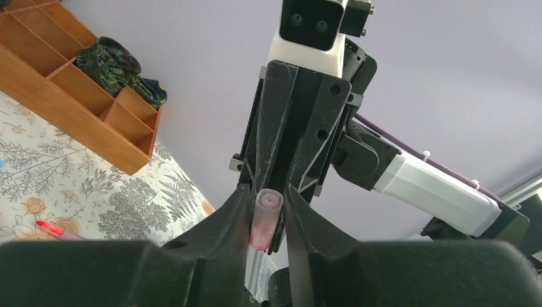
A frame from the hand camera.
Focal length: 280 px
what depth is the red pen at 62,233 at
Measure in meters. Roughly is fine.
Roughly 0.29 meters
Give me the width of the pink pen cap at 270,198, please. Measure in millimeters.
Roughly 13 millimeters
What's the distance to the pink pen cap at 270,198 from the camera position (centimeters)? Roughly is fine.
Roughly 14 centimeters
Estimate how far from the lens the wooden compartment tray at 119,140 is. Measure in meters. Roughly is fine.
Roughly 0.42 meters
